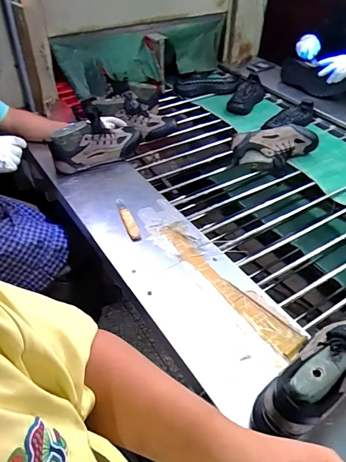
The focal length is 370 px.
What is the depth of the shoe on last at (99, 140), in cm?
113.3
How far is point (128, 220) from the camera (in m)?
0.941
